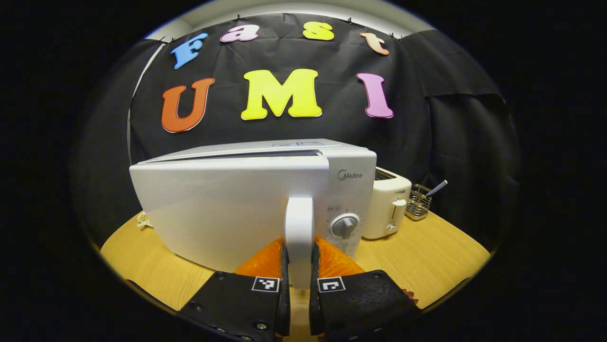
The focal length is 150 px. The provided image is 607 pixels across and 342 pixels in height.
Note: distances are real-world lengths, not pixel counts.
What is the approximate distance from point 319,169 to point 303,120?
20.34 inches

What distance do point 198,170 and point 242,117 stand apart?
19.98 inches

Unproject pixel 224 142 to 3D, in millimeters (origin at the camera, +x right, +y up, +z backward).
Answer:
(-309, 140, -537)

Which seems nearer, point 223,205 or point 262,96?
point 223,205

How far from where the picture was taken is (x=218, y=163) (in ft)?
0.383

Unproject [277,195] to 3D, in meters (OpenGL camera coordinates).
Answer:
(-0.020, -0.020, -0.119)

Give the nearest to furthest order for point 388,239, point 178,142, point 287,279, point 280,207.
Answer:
point 287,279 < point 280,207 < point 388,239 < point 178,142

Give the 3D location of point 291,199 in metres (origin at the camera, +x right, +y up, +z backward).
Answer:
(-0.009, -0.023, -0.118)

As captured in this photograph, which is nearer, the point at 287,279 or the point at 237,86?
the point at 287,279

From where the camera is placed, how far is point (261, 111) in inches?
21.34

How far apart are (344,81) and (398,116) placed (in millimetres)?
329

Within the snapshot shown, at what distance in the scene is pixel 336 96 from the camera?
0.570 meters

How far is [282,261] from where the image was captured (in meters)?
0.088

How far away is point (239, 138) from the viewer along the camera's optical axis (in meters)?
0.548

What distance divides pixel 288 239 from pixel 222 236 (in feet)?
0.303

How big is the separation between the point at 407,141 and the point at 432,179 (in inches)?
12.43

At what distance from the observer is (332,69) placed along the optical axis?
0.541 meters

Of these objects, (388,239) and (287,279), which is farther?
(388,239)

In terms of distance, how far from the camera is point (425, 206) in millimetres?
330

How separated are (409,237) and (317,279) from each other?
14.06 inches

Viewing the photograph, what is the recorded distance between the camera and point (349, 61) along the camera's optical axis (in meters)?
0.533

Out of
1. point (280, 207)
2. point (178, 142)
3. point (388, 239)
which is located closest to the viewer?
point (280, 207)

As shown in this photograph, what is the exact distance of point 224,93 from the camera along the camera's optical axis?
0.495m
